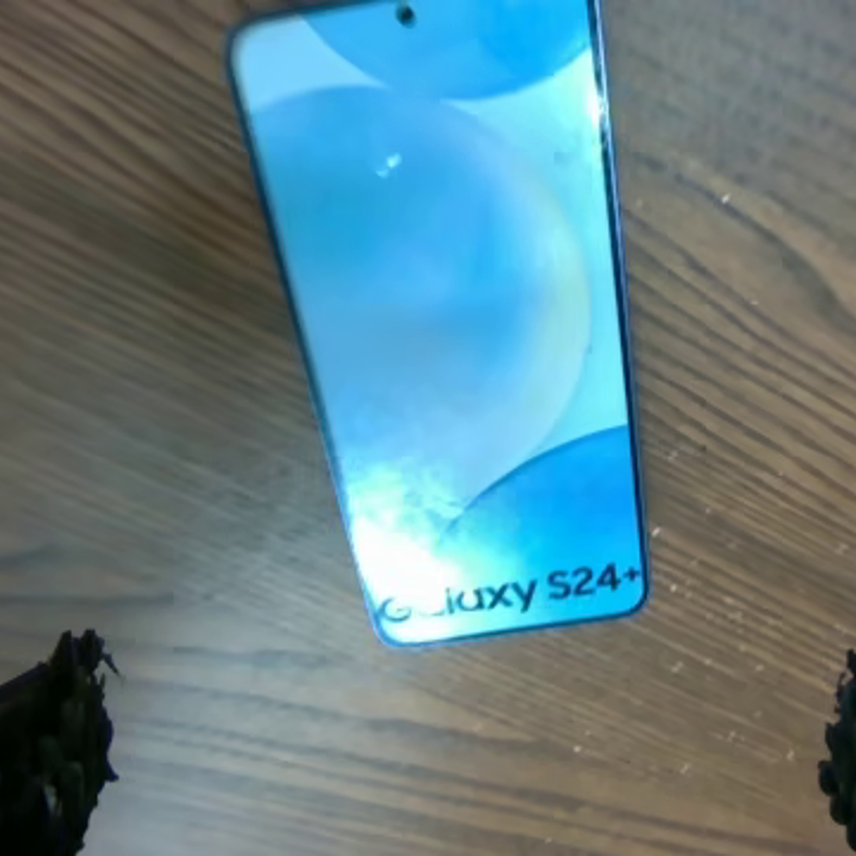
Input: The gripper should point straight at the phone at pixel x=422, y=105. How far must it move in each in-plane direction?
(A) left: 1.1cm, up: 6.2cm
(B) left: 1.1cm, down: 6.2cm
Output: (A)
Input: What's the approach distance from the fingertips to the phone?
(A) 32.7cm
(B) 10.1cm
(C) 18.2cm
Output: (B)
